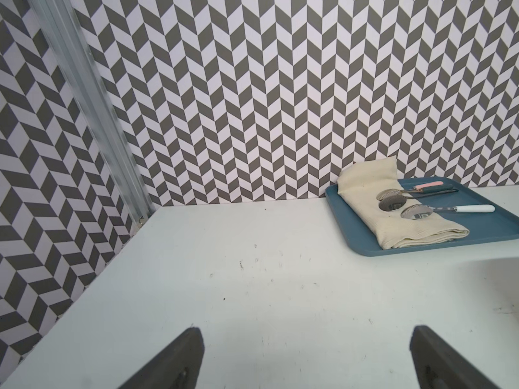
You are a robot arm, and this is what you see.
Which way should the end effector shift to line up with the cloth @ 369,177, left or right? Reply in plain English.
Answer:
To grasp the cloth @ 369,177, the jaws have to slide right.
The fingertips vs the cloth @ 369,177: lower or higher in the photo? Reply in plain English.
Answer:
In the photo, the fingertips appear lower than the cloth @ 369,177.
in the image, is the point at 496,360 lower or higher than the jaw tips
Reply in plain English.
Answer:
The point at 496,360 is lower in the image.
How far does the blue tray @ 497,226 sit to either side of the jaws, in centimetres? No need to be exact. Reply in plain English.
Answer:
Measured left/right from the fingertips, the blue tray @ 497,226 sits 34 cm to the right.
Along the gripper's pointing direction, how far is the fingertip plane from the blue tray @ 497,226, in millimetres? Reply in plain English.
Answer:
Looking down the gripper's axis, the fingertips are behind the blue tray @ 497,226 by 236 mm.
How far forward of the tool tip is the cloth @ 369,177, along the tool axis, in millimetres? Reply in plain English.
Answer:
The fingertips would draw level with the cloth @ 369,177 after a forward move of 381 mm.
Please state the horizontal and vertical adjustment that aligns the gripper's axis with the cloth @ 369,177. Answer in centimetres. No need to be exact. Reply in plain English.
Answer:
To center the cloth @ 369,177 on the tool axis, the gripper moves 18 cm to the right and 8 cm down.
